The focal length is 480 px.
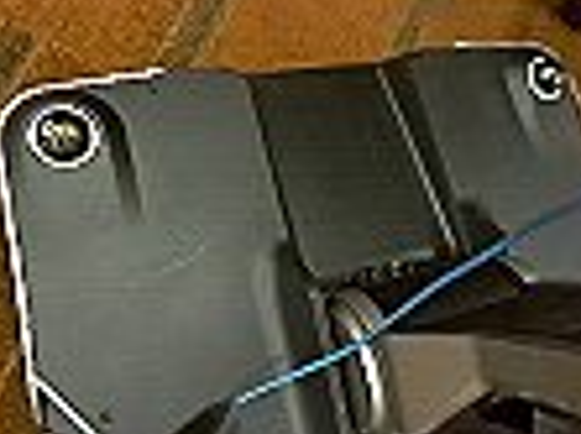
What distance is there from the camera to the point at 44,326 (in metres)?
0.383

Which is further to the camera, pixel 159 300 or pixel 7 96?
pixel 7 96

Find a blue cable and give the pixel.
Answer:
(484, 258)

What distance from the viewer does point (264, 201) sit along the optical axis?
0.435 meters

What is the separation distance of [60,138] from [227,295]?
193 mm

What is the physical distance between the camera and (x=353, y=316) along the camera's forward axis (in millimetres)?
366

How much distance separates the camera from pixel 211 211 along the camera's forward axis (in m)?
0.425

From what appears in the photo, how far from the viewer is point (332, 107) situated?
52.6cm

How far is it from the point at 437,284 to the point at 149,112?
0.290 metres

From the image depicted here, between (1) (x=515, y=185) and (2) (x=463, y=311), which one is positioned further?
(1) (x=515, y=185)

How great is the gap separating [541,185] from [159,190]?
0.418 m

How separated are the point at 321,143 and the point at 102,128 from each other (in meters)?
0.216

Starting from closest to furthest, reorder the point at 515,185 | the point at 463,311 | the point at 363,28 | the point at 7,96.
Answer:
the point at 463,311
the point at 515,185
the point at 7,96
the point at 363,28

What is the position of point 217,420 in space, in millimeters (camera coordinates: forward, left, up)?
(110, 17, -47)

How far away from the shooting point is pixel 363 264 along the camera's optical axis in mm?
478

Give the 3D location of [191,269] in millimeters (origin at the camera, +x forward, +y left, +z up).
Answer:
(411, 85, -45)

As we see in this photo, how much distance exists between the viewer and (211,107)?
449 mm

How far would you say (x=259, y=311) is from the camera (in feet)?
1.340
